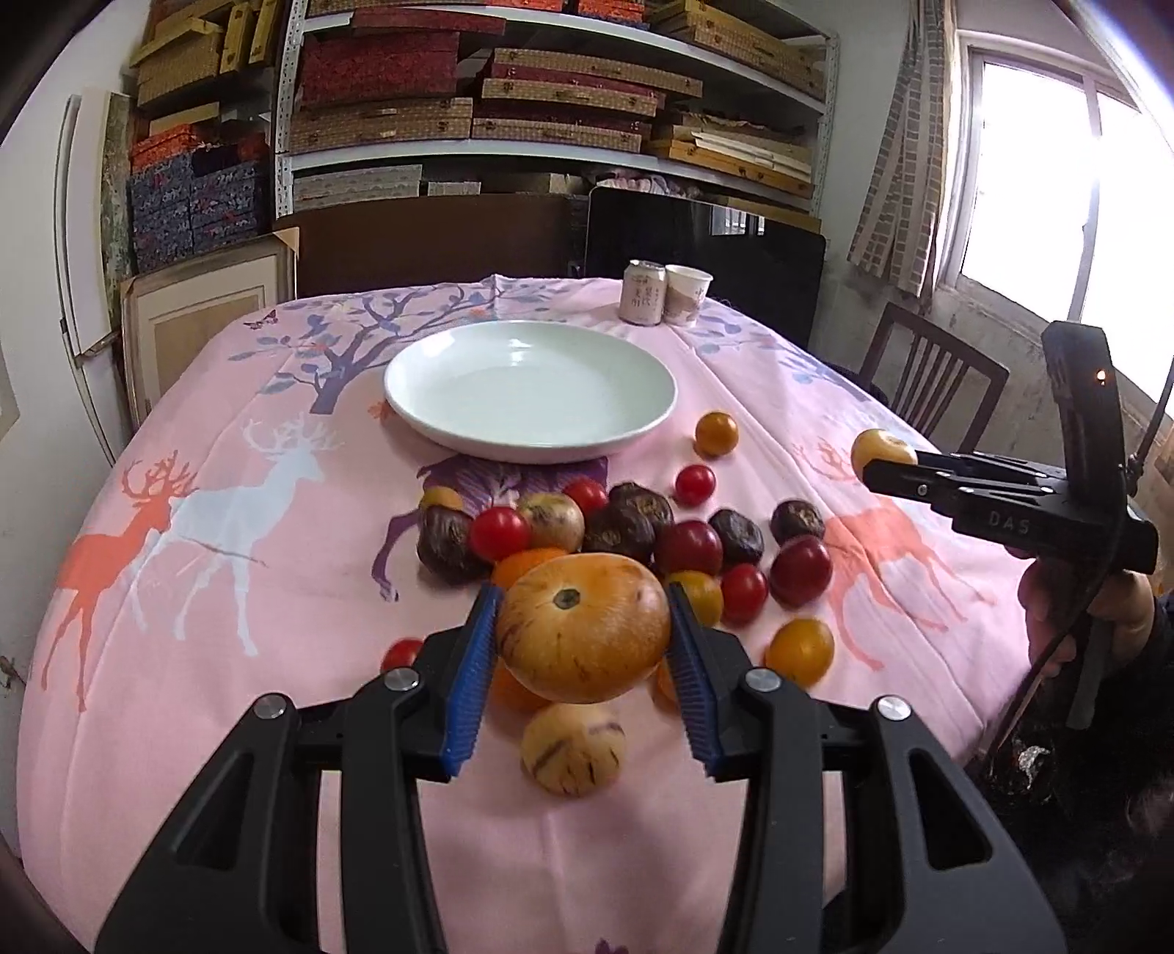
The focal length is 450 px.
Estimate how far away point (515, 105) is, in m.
0.963
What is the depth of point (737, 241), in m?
1.307
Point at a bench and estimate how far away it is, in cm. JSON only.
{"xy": [219, 660], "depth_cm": 16.0}
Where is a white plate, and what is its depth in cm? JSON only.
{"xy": [412, 388], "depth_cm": 37.0}
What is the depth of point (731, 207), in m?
1.280
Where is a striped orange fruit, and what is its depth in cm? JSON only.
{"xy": [582, 627], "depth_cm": 9.3}
